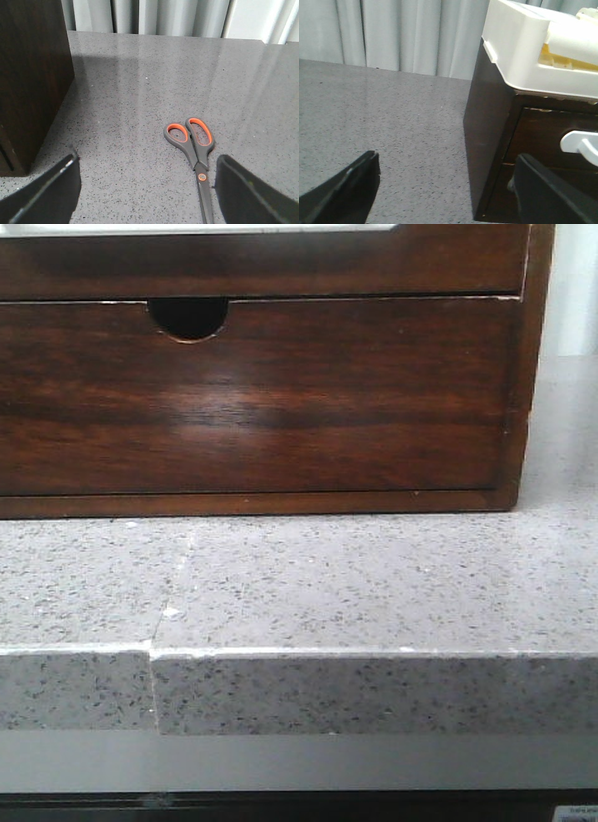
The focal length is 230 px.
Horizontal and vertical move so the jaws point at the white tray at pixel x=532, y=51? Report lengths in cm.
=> 8.6 to the right, 3.8 up
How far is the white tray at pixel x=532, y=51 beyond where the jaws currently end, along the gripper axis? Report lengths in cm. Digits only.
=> 13.5
